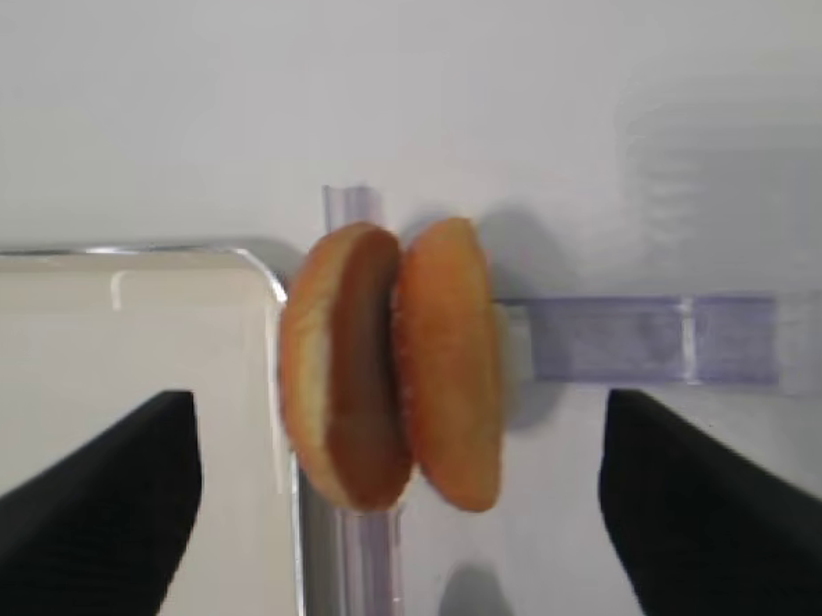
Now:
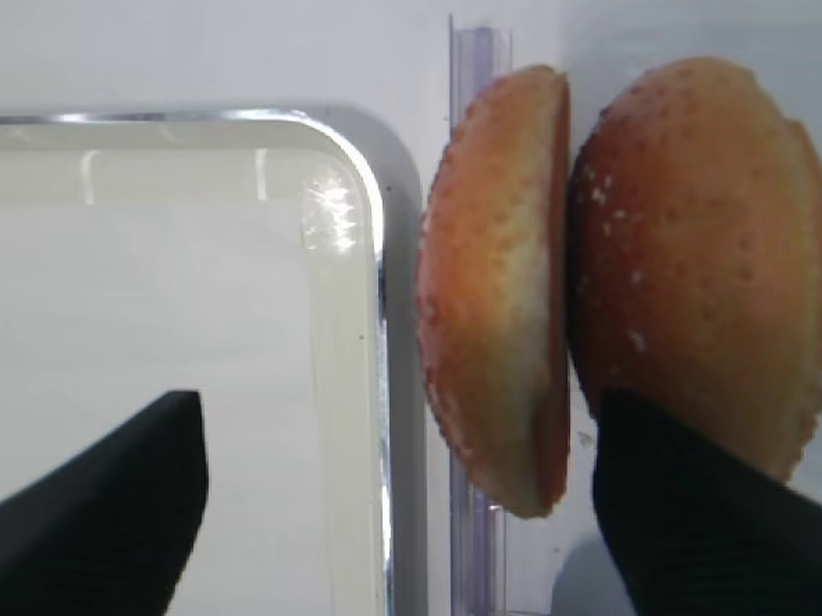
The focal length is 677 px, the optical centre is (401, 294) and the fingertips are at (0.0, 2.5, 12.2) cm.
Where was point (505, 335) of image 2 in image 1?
[304, 382]
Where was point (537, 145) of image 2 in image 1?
[331, 273]
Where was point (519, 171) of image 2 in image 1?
[317, 289]
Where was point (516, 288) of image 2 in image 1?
[310, 355]
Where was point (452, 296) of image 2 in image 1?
[288, 364]
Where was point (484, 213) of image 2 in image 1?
[296, 314]
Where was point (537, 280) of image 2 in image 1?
[322, 351]
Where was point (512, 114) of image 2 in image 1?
[323, 256]
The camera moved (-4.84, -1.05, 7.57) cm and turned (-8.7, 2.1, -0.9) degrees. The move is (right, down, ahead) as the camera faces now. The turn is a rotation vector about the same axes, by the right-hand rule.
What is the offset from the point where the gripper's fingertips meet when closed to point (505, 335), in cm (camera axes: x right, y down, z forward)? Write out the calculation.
In image 1: (304, 382)
Lens distortion: small
Without the rotation = (304, 382) rotated by (8.7, -2.1, 0.9) degrees = (279, 277)
Parallax in x = 279 - 505 = -226 px
Pixels from centre = 279 - 401 = -122 px
Depth = (focal length * move right - pixels from centre * move ahead) / parallax = (677 * (-4.84) - (-122) * 7.57) / (-226) = (-3276.68 - (-923.54)) / (-226) = -2353.14 / (-226) = 10.4 cm
Right of the camera = (x - centre x) * depth / focal length = (505 - 401) * 10.4 / 677 = 1.6 cm
Down from the camera = (y - centre y) * depth / focal length = (335 - 294) * 10.4 / 677 = 0.6 cm
From the fingertips = (right, down, depth) - fingertips = (1.6, 0.6, 10.4) - (0.0, 2.5, 12.2) = (1.6, -1.9, -1.8) cm
Between the fingers? no
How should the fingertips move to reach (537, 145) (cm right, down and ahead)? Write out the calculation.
In image 1: (331, 273)
Lens distortion: small
Without the rotation = (331, 273) rotated by (8.7, -2.1, 0.9) degrees = (306, 167)
Parallax in x = 306 - 537 = -231 px
Pixels from centre = 306 - 401 = -95 px
Depth = (focal length * move right - pixels from centre * move ahead) / parallax = (677 * (-4.84) - (-95) * 7.57) / (-231) = (-3276.68 - (-719.15)) / (-231) = -2557.53 / (-231) = 11.1 cm
Right of the camera = (x - centre x) * depth / focal length = (537 - 401) * 11.1 / 677 = 2.2 cm
Down from the camera = (y - centre y) * depth / focal length = (145 - 294) * 11.1 / 677 = -2.4 cm
From the fingertips = (right, down, depth) - fingertips = (2.2, -2.4, 11.1) - (0.0, 2.5, 12.2) = (2.2, -4.9, -1.1) cm
Between the fingers? no
